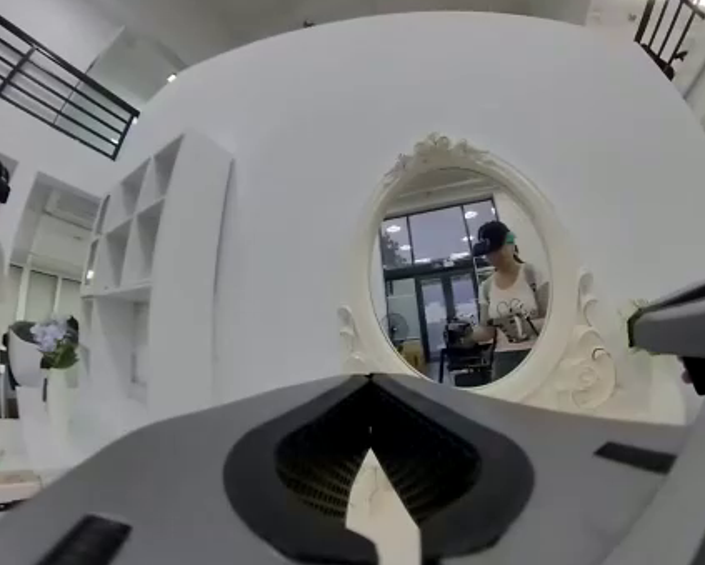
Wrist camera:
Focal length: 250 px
If you stretched a string from pixel (537, 240) straight to pixel (355, 352), how long would it be? 0.537 m
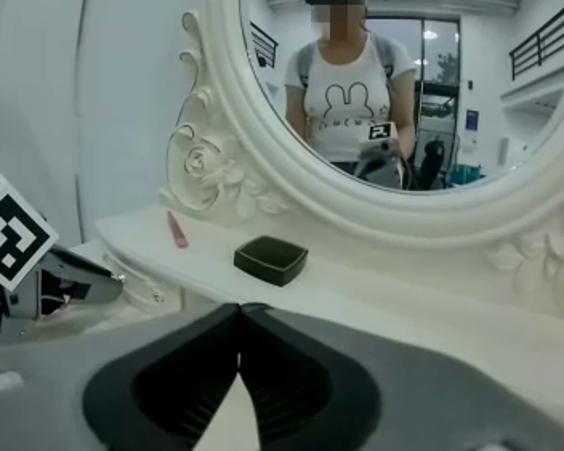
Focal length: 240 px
If you stretched a string from pixel (138, 98) straight to pixel (112, 132), how long would it be? 0.139 m
